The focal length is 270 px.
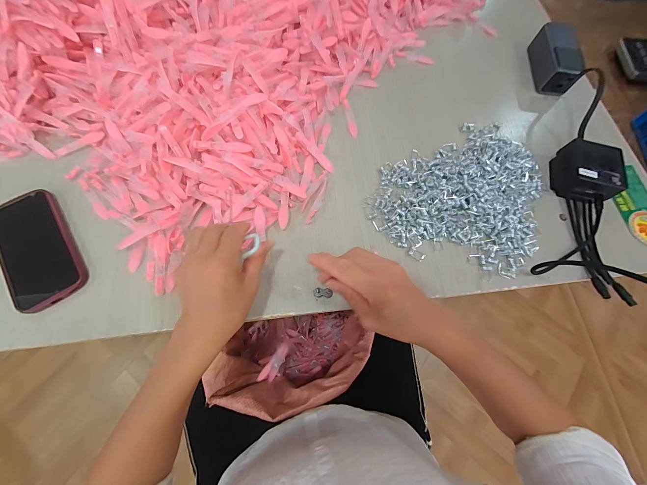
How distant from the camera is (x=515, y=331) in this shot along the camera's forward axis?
108.8 centimetres

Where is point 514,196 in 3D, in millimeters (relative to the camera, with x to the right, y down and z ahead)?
(286, -69, 407)

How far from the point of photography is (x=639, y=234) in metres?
0.40

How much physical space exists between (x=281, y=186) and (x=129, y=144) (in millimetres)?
224

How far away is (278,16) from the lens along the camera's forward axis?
1.393ft

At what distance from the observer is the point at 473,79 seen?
0.49 meters

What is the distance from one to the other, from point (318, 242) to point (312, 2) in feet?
1.33

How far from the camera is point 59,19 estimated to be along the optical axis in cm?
39.5

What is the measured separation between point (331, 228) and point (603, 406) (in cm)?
129.3

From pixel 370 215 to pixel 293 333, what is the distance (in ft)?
1.39

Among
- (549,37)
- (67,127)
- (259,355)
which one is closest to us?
(67,127)

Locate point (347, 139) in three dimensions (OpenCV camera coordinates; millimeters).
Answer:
(40, -170, 449)

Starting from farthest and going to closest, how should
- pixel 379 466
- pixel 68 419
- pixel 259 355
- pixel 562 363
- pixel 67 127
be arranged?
pixel 562 363, pixel 68 419, pixel 259 355, pixel 67 127, pixel 379 466

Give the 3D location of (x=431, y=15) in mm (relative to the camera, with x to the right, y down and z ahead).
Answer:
(214, -449, 541)

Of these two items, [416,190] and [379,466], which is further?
[416,190]

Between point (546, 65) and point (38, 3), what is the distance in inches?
31.44

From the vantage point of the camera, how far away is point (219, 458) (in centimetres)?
48.8

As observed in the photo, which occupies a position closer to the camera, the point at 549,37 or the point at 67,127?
the point at 67,127

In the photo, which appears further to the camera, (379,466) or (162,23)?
(162,23)

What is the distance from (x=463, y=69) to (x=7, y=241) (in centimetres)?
78.3

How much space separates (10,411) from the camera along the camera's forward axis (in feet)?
2.97

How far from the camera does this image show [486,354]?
0.28 m

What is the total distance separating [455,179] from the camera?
0.41 meters
